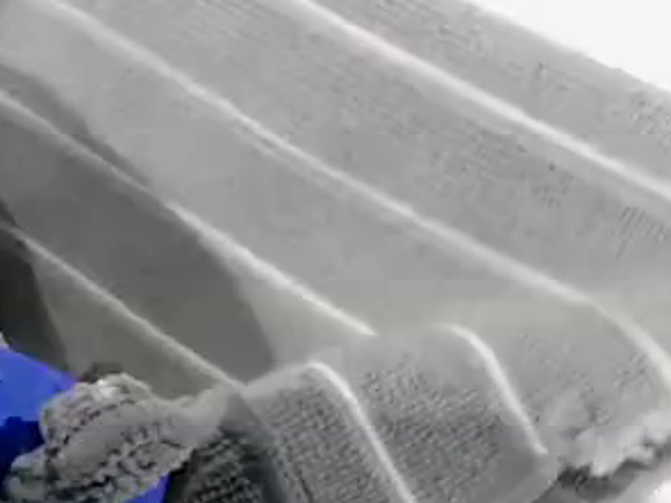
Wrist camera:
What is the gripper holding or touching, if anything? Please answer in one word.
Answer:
Towel
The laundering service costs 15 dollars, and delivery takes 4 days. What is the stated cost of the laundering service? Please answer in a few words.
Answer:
15 dollars
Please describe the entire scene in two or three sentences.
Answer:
A grey, textured towel with thin pale stripes fills most of the view, and its lower edge is folded over. At the lower left, a bunched portion of the fabric lies against a bright blue object that appears to be part of the gripper. A dark shadow falls across the left side, and a plain white area is visible in the upper right corner.
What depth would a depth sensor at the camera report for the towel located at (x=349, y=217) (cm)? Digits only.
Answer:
20.6
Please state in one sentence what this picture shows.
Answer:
The picture shows a close view of a grey towel with pale stripes, with part of it bunched up beside a blue object at the lower left.
